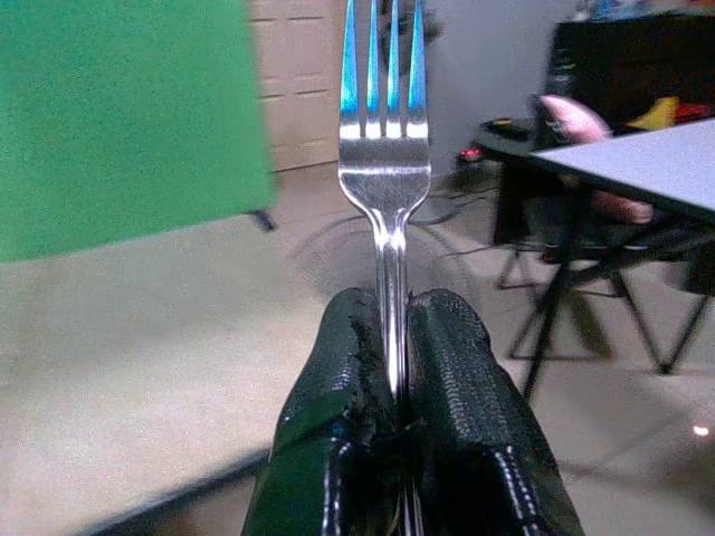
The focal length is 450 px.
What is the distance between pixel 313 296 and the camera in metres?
0.385

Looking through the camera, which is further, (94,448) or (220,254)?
(220,254)

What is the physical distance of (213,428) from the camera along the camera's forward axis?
0.910 feet

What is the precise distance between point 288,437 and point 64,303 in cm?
42.4

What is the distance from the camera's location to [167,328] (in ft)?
1.191

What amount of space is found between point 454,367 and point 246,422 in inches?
9.55

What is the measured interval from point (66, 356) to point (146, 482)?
0.487 feet

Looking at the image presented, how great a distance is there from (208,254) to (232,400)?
7.66 inches

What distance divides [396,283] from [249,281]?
327 mm

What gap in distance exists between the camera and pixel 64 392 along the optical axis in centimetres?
30.9

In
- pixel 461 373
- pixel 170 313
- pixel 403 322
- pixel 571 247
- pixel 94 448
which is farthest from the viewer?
pixel 571 247

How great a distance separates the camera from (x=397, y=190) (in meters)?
0.114

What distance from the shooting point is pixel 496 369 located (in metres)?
0.069

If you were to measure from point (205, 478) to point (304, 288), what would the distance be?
0.179 meters

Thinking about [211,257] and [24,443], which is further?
[211,257]

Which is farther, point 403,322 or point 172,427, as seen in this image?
point 172,427

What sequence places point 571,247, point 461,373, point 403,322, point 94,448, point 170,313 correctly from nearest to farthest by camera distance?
point 461,373
point 403,322
point 94,448
point 170,313
point 571,247

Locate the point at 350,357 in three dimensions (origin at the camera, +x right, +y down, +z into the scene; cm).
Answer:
(-0.1, 1.5, 7.0)

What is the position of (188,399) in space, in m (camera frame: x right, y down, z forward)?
(-0.112, 0.090, 0.299)

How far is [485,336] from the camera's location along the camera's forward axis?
0.078m

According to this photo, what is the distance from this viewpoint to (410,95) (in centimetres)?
12.5

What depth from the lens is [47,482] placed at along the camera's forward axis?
252 mm

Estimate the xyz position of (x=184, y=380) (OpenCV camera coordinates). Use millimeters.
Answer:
(-120, 82, 314)
